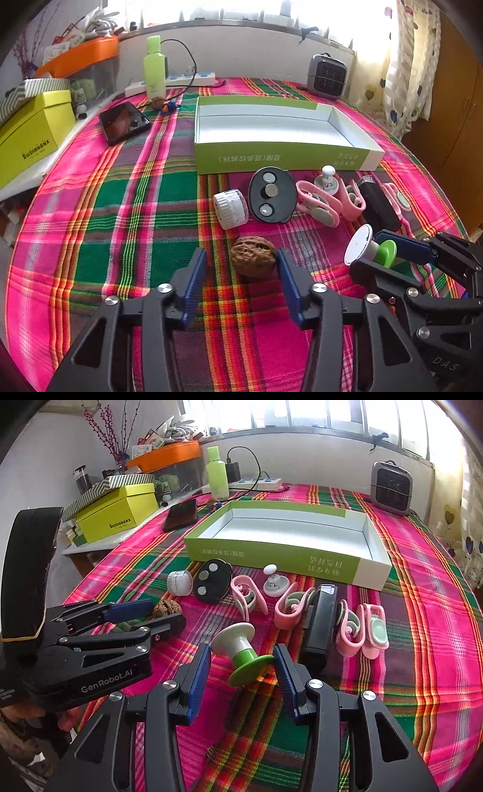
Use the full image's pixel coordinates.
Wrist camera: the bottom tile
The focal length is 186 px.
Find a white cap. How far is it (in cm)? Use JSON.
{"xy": [179, 582], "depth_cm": 18.3}
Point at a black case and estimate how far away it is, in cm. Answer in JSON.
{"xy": [319, 623], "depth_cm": 12.3}
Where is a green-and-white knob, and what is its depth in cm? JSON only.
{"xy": [241, 650], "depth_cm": 11.4}
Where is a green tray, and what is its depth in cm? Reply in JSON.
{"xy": [271, 548], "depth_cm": 18.2}
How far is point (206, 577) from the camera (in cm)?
17.7
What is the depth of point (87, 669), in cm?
6.5
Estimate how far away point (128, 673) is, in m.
0.082
